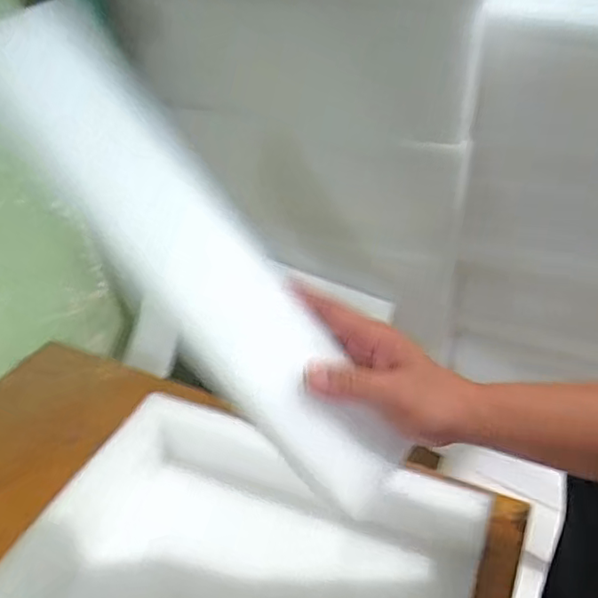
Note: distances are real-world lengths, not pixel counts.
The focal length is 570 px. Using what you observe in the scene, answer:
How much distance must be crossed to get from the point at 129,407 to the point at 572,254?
2.185 ft

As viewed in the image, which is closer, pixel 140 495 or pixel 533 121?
pixel 140 495

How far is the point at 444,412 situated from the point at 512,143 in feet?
1.881

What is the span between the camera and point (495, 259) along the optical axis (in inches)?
33.80

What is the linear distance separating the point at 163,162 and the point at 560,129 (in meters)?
0.647

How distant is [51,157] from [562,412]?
36.3cm

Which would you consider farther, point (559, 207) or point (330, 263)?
point (330, 263)

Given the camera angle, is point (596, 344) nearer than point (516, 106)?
No

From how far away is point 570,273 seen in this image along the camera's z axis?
80.1 cm

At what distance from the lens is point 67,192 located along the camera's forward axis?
13.82 inches

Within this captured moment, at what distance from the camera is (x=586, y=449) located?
377mm

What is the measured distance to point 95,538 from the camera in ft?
2.011

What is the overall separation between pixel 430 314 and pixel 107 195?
68.8cm

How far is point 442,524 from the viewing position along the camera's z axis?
61.4cm

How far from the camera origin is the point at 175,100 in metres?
0.964

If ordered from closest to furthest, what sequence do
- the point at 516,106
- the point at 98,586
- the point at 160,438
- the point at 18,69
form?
1. the point at 18,69
2. the point at 98,586
3. the point at 160,438
4. the point at 516,106

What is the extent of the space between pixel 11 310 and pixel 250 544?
54.1cm

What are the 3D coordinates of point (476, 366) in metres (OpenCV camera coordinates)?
(0.315, 0.119, 0.992)

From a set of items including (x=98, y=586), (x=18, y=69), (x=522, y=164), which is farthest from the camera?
(x=522, y=164)

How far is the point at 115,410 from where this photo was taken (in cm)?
83.0

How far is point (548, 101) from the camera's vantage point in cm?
74.9

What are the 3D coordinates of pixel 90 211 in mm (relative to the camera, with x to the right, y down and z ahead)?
(-126, -54, 357)

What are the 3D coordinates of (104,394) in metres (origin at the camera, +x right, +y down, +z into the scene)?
(-0.284, 0.139, 0.857)
